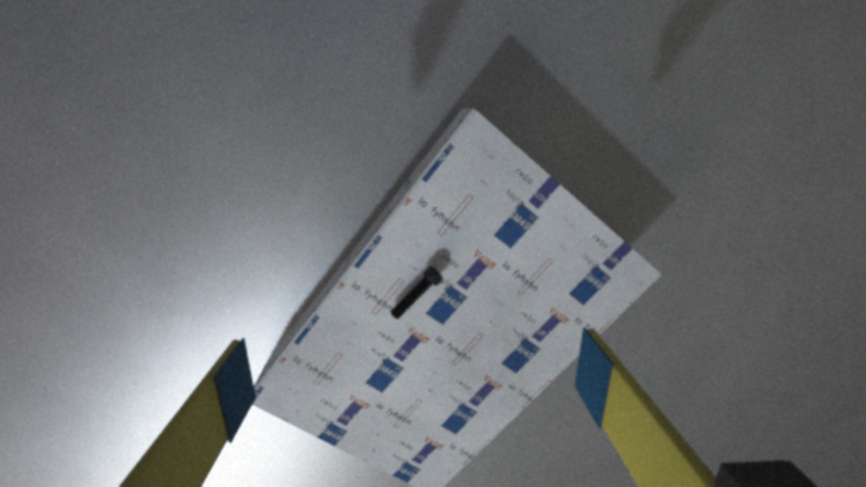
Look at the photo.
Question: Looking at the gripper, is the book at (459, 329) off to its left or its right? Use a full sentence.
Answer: The side of the gripper that the book at (459, 329) is on is the right.

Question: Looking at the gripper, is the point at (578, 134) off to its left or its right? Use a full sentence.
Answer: The side of the gripper that the point at (578, 134) is on is the right.

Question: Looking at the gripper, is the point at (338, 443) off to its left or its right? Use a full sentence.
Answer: The side of the gripper that the point at (338, 443) is on is the left.

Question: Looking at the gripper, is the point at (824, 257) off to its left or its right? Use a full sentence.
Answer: The side of the gripper that the point at (824, 257) is on is the right.

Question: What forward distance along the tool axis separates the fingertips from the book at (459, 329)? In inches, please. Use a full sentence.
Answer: Along the gripper's pointing direction, the book at (459, 329) lies ahead of the fingertips by 2.5 in.

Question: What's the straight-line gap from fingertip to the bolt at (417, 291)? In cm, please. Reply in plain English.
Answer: Straight-line range from the fingertips to the bolt at (417, 291): 5.5 cm.

